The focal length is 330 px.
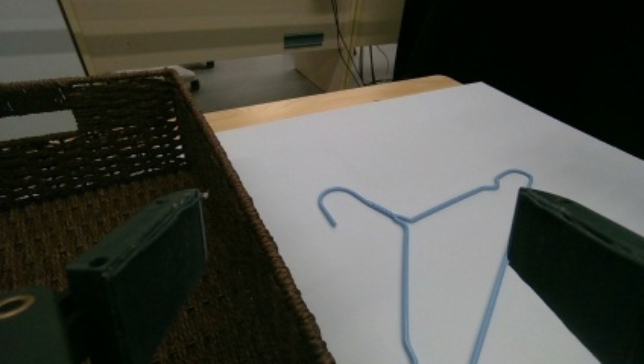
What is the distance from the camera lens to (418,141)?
0.490 m

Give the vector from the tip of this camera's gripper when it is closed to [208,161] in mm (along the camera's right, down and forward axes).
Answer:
(-96, -23, 138)

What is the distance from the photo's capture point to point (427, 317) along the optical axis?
0.894 ft

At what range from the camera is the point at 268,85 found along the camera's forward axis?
194.1 centimetres

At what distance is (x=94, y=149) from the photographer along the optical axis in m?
0.323

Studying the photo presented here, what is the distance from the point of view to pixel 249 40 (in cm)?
143.1

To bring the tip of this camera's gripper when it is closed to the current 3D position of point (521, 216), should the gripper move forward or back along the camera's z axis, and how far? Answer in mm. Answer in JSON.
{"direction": "back", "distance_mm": 27}

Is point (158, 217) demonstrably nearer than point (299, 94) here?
Yes

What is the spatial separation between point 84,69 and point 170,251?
1.435 metres

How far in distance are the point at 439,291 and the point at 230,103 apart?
164.3 centimetres

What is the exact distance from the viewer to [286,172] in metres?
0.405

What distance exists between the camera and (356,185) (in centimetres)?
39.6

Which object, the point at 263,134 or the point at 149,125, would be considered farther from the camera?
the point at 263,134

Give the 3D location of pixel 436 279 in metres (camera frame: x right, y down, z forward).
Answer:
(0.105, 0.090, 0.303)

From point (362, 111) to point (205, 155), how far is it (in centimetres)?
34.4

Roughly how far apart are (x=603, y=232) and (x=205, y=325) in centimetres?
24.7

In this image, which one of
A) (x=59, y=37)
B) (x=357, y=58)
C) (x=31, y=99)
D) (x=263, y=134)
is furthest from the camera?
(x=357, y=58)

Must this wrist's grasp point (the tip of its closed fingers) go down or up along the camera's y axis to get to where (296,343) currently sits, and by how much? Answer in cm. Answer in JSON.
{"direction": "down", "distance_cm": 6.7}

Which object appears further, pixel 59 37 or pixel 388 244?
pixel 59 37

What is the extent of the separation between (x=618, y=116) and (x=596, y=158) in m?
0.549

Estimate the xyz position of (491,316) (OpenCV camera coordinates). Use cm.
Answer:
(14.3, 11.4, 27.8)

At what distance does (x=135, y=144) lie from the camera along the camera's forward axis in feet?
1.116

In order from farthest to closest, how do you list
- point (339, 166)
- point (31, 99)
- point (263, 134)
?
point (263, 134)
point (339, 166)
point (31, 99)

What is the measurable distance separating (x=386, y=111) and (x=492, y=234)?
0.912 ft

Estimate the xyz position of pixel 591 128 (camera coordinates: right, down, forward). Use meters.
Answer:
(0.767, -0.154, 0.931)

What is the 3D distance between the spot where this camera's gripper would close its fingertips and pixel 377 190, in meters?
0.285

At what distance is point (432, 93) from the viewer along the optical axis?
63.3 centimetres
